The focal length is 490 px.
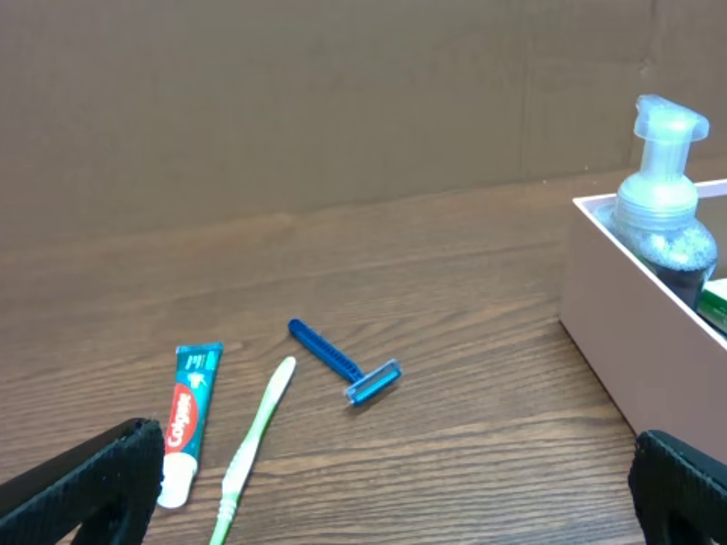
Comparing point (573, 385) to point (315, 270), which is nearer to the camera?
point (573, 385)

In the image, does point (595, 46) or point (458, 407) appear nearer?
point (458, 407)

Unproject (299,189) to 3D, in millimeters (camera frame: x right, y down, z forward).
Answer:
(-76, -99, 599)

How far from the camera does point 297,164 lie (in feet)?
1.91

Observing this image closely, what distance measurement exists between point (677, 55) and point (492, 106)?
0.22 metres

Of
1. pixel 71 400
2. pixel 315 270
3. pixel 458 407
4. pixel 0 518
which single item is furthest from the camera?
pixel 315 270

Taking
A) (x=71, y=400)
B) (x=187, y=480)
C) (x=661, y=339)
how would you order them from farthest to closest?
1. (x=71, y=400)
2. (x=187, y=480)
3. (x=661, y=339)

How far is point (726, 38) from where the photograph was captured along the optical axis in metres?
0.54

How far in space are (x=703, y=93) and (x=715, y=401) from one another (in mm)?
526

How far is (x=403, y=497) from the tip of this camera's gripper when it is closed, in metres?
0.19

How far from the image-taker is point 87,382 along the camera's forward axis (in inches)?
15.26

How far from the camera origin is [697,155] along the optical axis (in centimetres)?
60.9

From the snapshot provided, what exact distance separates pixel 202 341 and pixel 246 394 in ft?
0.27

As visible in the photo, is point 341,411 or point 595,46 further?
point 595,46

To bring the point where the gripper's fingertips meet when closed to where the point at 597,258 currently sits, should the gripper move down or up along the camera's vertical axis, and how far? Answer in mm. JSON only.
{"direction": "up", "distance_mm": 43}

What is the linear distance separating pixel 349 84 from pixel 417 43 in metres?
0.09

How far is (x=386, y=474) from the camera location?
280 millimetres

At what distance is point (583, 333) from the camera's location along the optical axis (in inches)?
12.95

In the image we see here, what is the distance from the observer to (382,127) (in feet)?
1.86

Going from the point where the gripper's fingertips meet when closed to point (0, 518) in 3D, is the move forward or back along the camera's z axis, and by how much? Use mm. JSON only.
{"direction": "back", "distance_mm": 34}

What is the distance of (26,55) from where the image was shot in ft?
1.66

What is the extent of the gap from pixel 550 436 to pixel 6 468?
13.44 inches

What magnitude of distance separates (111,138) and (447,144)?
377 mm

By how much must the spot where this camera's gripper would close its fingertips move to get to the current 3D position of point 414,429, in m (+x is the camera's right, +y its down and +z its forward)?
(0.027, 0.064, 0.210)

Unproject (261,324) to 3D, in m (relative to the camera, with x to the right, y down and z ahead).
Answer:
(-0.086, 0.044, 0.422)

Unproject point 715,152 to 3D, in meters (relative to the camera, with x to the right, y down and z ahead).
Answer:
(0.460, -0.157, 0.609)

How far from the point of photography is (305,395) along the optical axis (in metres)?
0.34
